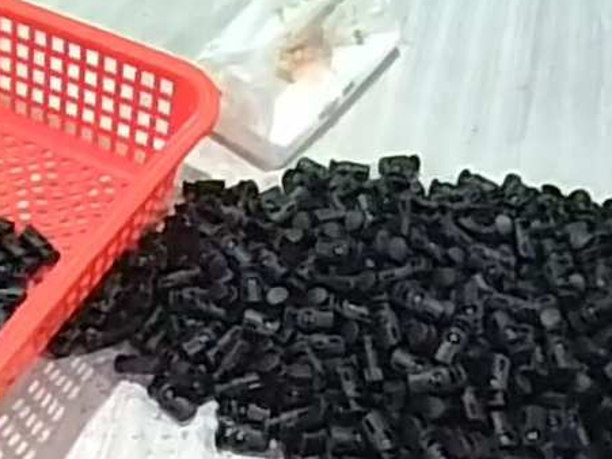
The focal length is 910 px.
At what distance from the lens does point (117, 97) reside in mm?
553

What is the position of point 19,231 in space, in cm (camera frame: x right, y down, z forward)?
(-16.7, 0.1, 51.8)

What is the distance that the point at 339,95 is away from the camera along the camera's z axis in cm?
62.3

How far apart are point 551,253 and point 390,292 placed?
11.1 cm

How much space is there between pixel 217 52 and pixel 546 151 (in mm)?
228

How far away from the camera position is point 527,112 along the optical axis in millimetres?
648

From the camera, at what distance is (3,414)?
455mm

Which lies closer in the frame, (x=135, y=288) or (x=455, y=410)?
(x=455, y=410)

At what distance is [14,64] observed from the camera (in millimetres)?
572

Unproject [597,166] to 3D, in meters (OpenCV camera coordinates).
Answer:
(0.191, -0.041, 0.615)

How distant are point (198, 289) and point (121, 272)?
4.9cm

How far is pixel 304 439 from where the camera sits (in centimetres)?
44.4

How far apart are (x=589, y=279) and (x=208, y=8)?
359mm

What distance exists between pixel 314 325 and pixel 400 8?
340 millimetres

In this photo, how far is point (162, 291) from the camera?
495mm

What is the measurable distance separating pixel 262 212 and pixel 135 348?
11.1cm

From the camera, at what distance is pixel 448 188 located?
0.583 metres

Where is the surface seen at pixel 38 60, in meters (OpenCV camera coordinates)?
(-0.169, -0.106, 0.563)

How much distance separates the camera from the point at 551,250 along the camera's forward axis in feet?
1.735
